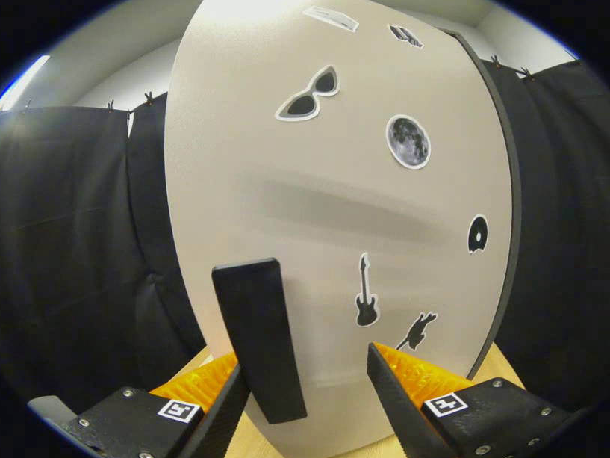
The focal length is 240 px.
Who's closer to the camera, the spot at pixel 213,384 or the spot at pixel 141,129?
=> The spot at pixel 213,384
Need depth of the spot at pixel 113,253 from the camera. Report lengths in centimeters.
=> 75.2 centimeters
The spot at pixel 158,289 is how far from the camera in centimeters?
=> 86.0 centimeters
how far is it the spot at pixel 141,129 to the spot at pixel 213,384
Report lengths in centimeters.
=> 124.7 centimeters
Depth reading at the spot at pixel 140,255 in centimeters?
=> 85.1 centimeters
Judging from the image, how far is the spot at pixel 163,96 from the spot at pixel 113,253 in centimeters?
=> 85.9 centimeters
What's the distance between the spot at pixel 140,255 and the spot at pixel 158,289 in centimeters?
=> 18.2 centimeters
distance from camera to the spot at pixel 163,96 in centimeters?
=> 86.7 centimeters
